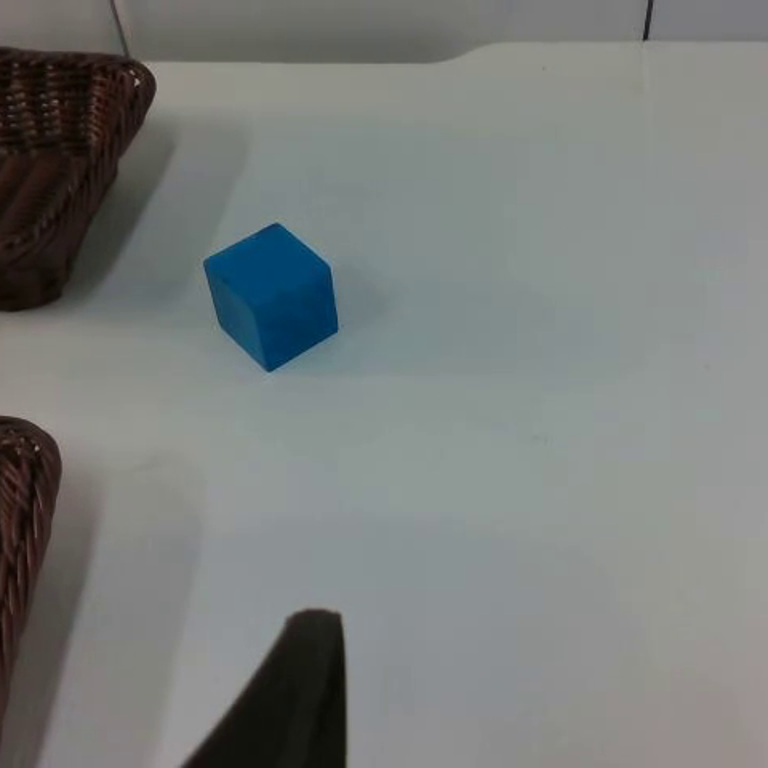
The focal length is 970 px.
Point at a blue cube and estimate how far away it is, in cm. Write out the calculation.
Location: (269, 284)
Edges: (244, 238), (303, 350)
Size in the image = √((303 - 244)² + (350 - 238)²) = 127 px
Actual size ≈ 6.7 cm
Depth = focal length × actual size / size in the image = 970 × 6.7 / 127 = 51.2 cm
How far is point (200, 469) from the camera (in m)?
0.486
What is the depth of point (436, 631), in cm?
42.2
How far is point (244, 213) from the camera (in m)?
0.617
